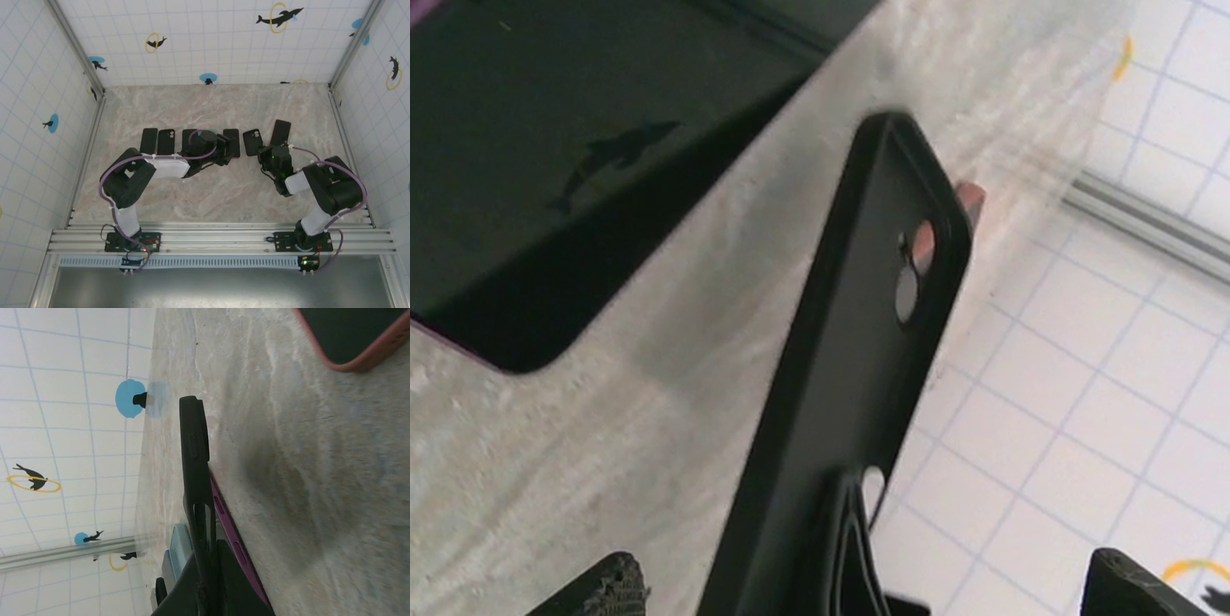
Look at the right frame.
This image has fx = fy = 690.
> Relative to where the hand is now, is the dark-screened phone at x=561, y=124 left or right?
Left
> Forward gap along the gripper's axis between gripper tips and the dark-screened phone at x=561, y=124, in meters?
0.047 m
